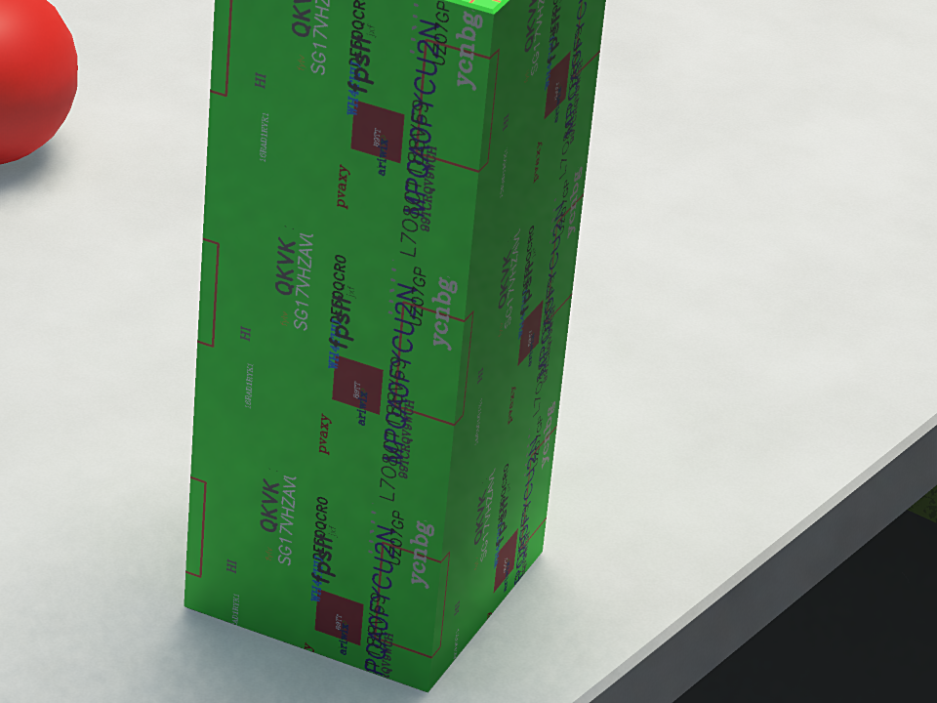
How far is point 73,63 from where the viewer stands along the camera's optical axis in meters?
1.158

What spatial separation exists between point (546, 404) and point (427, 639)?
0.075 meters

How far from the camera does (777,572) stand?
1032 millimetres

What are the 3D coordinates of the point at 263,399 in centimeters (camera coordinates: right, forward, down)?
(-5.3, 93.1, 1.2)

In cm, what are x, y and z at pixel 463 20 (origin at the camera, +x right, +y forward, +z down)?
(-0.1, 85.1, -7.8)

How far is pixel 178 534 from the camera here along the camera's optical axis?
3.300 feet

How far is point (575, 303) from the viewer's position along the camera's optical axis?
3.704 feet

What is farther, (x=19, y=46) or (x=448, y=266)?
(x=19, y=46)

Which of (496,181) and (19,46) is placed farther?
(19,46)

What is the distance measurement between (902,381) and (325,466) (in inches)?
9.60

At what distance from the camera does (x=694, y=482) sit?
104.9 cm

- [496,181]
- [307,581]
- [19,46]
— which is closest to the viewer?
[496,181]

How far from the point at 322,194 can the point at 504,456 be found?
0.332 ft

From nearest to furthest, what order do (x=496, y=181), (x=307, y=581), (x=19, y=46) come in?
1. (x=496, y=181)
2. (x=307, y=581)
3. (x=19, y=46)

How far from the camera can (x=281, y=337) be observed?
3.014 feet

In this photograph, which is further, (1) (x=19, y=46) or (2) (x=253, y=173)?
(1) (x=19, y=46)

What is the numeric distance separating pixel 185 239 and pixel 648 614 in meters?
0.231

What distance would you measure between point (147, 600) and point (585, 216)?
0.259 m

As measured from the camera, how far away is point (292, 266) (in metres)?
0.907

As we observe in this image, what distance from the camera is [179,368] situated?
3.537ft

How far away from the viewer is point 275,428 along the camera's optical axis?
0.933m

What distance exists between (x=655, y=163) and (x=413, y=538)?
0.310 m

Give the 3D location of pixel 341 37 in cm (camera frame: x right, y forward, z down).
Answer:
(-3.1, 86.8, -7.6)
